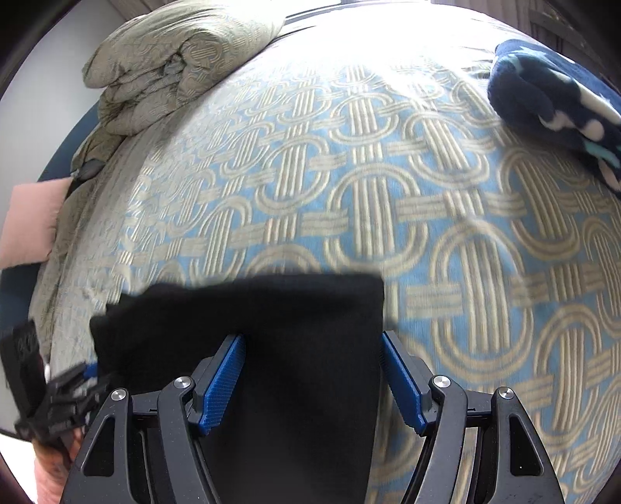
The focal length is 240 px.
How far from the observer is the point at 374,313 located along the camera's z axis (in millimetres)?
100

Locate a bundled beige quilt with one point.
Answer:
[167, 58]

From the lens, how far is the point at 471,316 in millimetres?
80

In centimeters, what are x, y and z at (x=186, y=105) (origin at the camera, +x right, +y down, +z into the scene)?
(-23.7, -32.0, 32.6)

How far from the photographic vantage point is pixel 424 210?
0.311 feet

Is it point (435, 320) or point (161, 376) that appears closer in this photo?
point (435, 320)

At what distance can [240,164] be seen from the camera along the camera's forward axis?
162 millimetres

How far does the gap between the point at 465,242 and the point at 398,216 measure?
0.032 m

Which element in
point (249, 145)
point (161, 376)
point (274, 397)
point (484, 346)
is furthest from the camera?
point (249, 145)

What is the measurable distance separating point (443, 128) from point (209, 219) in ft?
0.533

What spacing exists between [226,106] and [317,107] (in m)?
0.159

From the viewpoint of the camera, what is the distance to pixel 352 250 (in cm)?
10.3

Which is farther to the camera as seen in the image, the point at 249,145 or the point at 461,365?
the point at 249,145

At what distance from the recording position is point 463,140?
0.317ft

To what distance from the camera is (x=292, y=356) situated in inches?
4.16

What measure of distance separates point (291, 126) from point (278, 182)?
5.8 cm

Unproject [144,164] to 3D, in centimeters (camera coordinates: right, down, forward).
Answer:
(-26.5, -17.2, 28.1)

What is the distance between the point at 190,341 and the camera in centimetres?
13.0
